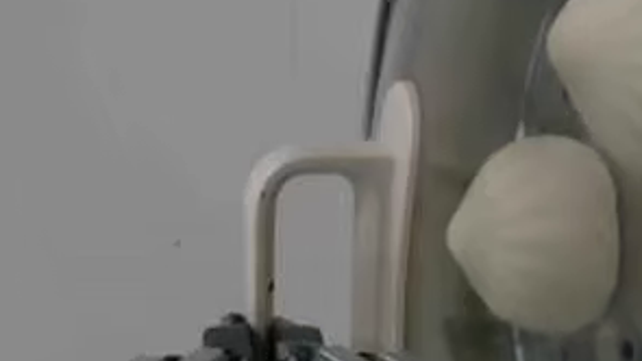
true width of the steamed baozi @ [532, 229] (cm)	6.1
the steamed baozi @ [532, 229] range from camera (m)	0.255
